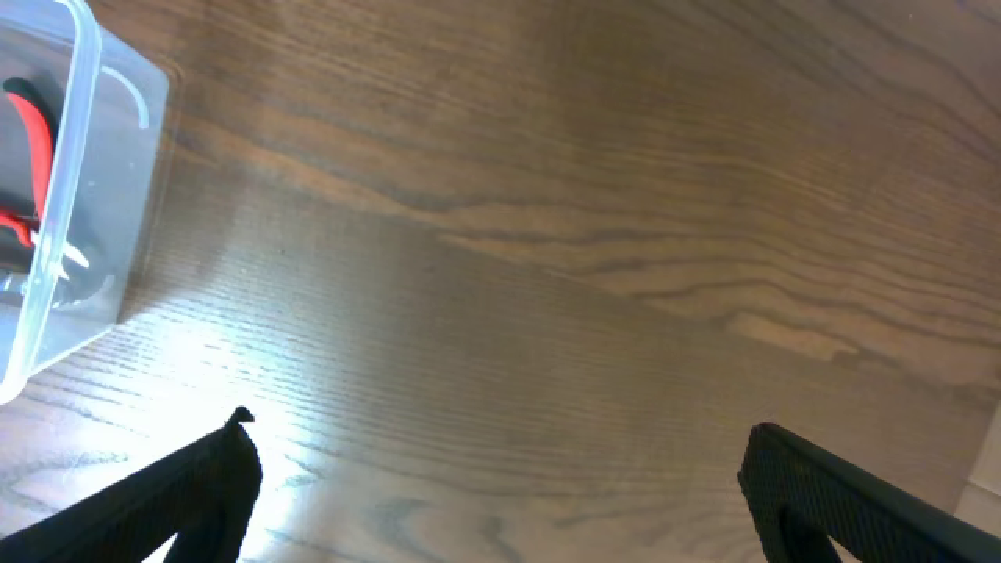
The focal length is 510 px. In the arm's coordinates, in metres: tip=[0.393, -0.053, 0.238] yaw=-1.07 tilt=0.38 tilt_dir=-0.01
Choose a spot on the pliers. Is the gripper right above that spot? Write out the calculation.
Pliers: at (43, 133)
Spot straight below the gripper: (425, 296)
Error right in the picture ~ -0.209 m
Error up in the picture ~ 0.096 m
Picture right, in the arm's axes = (cos(yaw), sin(yaw)) = (cos(-1.07), sin(-1.07)) = (0.480, -0.877)
Picture up, in the arm's axes = (-sin(yaw), cos(yaw)) = (0.877, 0.480)
Move = error right * picture right + error up * picture up = -0.209 * (0.480, -0.877) + 0.096 * (0.877, 0.480) = (-0.016, 0.229) m
New position = tip + move = (0.393, -0.053) + (-0.016, 0.229) = (0.377, 0.176) m
Length of the move = sqrt((-0.016)**2 + 0.229**2) = 0.230 m
Lined up (within 0.02 m)? 0.230 >= 0.02, so no
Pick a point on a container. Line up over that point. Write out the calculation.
Container: at (91, 200)
Spot straight below the gripper: (425, 296)
Error right in the picture ~ -0.196 m
Error up in the picture ~ 0.061 m
Picture right, in the arm's axes = (cos(yaw), sin(yaw)) = (cos(-1.07), sin(-1.07)) = (0.480, -0.877)
Picture up, in the arm's axes = (-sin(yaw), cos(yaw)) = (0.877, 0.480)
Move = error right * picture right + error up * picture up = -0.196 * (0.480, -0.877) + 0.061 * (0.877, 0.480) = (-0.041, 0.201) m
New position = tip + move = (0.393, -0.053) + (-0.041, 0.201) = (0.352, 0.148) m
Length of the move = sqrt((-0.041)**2 + 0.201**2) = 0.205 m
Lined up before moving (within 0.02 m)? 0.205 >= 0.02, so no
